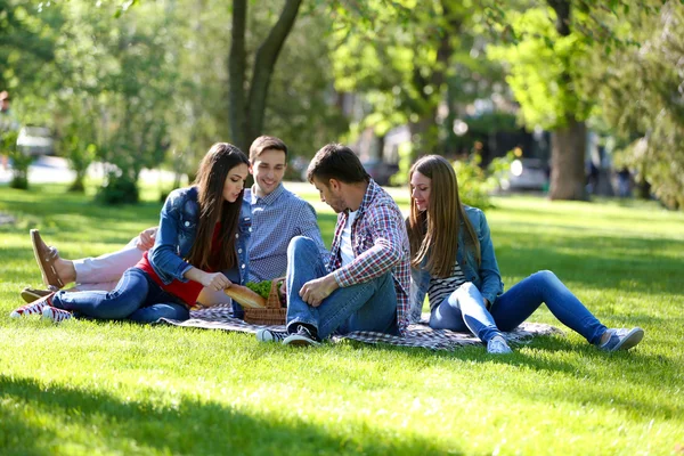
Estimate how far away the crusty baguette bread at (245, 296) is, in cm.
737.7
